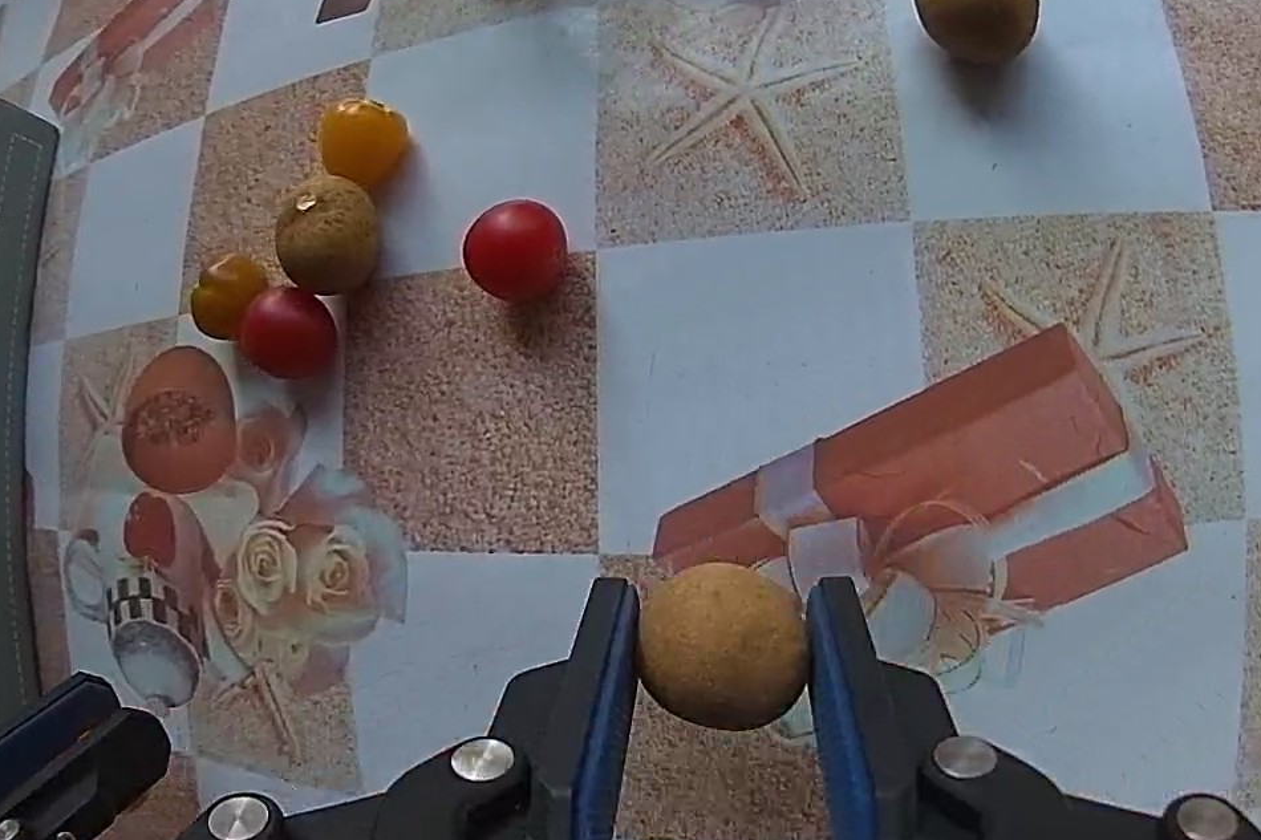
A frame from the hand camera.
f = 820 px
I need the width of the red tomato. Use inches.
around 0.9 inches
what is distance of the red tomato to the camera
Use inches.
around 6.1 inches
Tell me the distance from the viewpoint to the brown longan. Use inches.
around 4.2 inches
